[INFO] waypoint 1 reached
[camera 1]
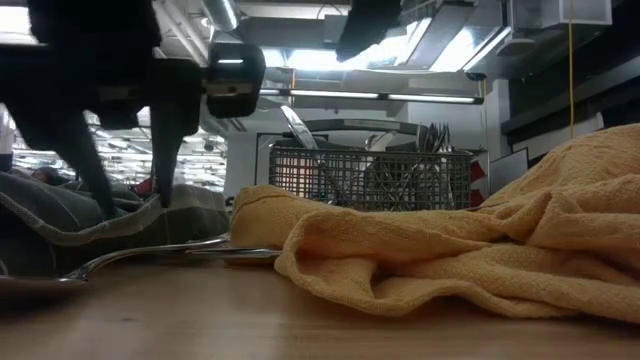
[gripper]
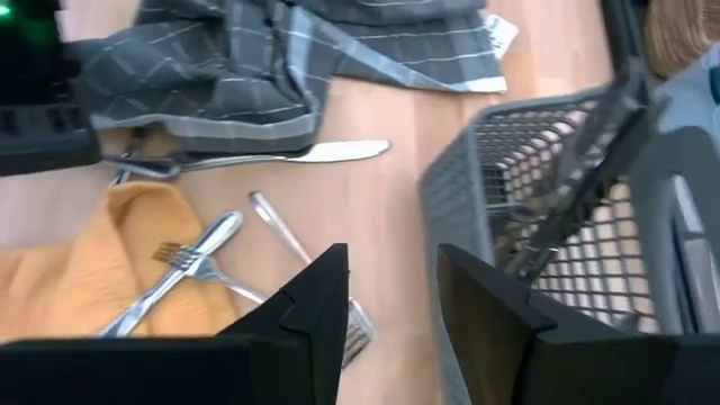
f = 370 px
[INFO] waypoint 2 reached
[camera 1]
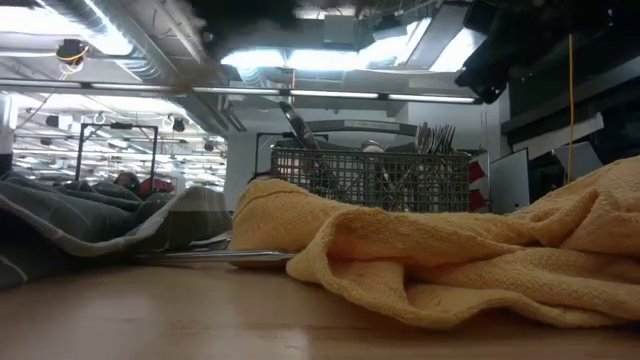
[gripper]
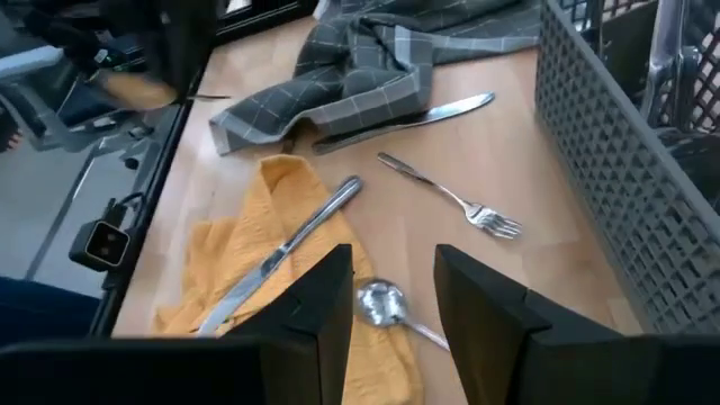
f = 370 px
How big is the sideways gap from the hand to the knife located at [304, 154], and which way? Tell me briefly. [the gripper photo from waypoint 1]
64mm to the left.
